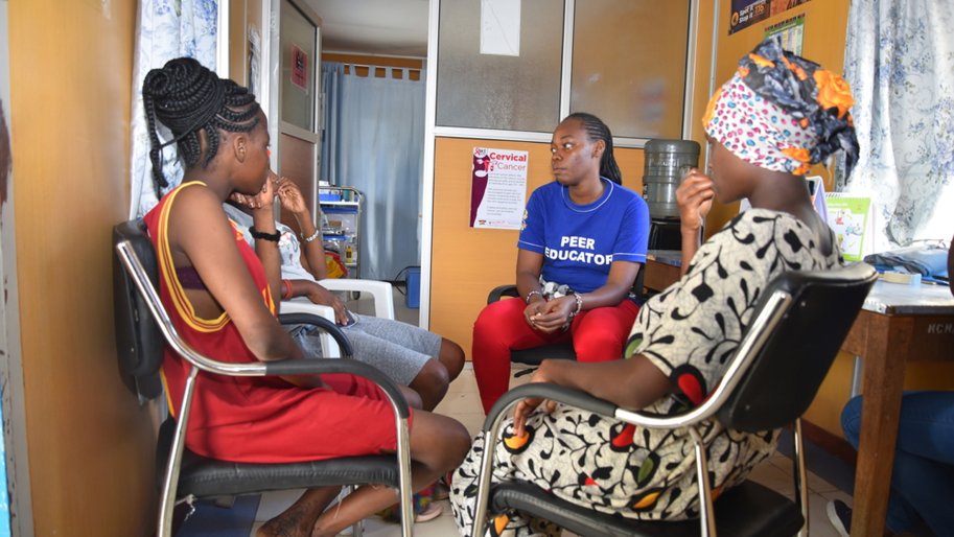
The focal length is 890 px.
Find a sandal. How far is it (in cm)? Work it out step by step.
Location: (418, 508)
Endpoints: (378, 515), (438, 504)
Size in pixels = sqrt((438 - 378)**2 + (515 - 504)**2) = 61 px
Real size ~ 16.3 cm
Depth = focal length * real size / size in pixels = 890 * 16.3 / 61 = 237.8 cm
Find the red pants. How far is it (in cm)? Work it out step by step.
Location: (518, 334)
Endpoints: (470, 355), (635, 318)
Size in pixels = sqrt((635 - 470)**2 + (355 - 318)**2) = 169 px
Real size ~ 48.3 cm
Depth = focal length * real size / size in pixels = 890 * 48.3 / 169 = 254.4 cm
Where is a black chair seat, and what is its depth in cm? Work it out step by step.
Location: (269, 473)
Endpoints: (158, 469), (396, 475)
Size in pixels = sqrt((396 - 158)**2 + (475 - 469)**2) = 238 px
Real size ~ 46.0 cm
Depth = focal length * real size / size in pixels = 890 * 46.0 / 238 = 172.0 cm
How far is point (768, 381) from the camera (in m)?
1.49
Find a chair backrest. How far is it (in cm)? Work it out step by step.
Location: (136, 316)
Endpoints: (130, 222), (142, 399)
Size in pixels = sqrt((142 - 130)**2 + (399 - 222)**2) = 177 px
Real size ~ 34.1 cm
Depth = focal length * real size / size in pixels = 890 * 34.1 / 177 = 171.5 cm
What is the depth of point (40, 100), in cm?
167.2
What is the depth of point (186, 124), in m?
1.84
